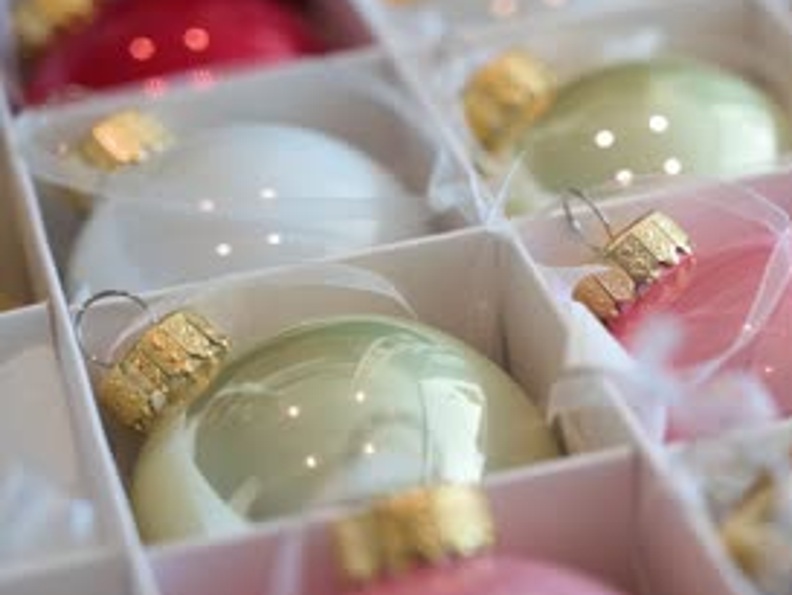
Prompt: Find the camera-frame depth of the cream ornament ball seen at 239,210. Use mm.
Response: The distance from the camera to the cream ornament ball seen at 239,210 is 532 mm.

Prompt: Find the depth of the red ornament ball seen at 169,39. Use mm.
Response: The distance from the camera to the red ornament ball seen at 169,39 is 608 mm.

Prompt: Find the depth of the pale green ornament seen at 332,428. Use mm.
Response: The distance from the camera to the pale green ornament seen at 332,428 is 468 mm.

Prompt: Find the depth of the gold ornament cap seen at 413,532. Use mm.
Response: The distance from the camera to the gold ornament cap seen at 413,532 is 443 mm.

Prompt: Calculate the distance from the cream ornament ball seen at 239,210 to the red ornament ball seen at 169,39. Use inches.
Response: The straight-line distance between the cream ornament ball seen at 239,210 and the red ornament ball seen at 169,39 is 3.4 in.

